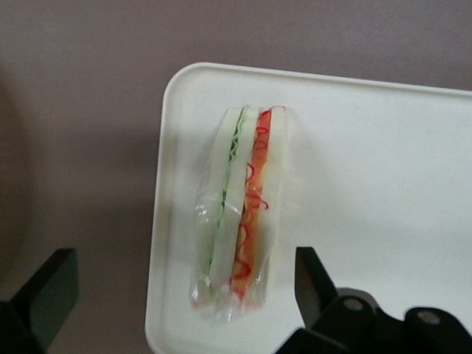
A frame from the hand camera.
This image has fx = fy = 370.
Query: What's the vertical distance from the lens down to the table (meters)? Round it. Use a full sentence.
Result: The camera is 0.30 metres above the table.
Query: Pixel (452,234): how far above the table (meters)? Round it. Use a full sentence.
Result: Relative to the table, the height of pixel (452,234) is 0.00 metres.
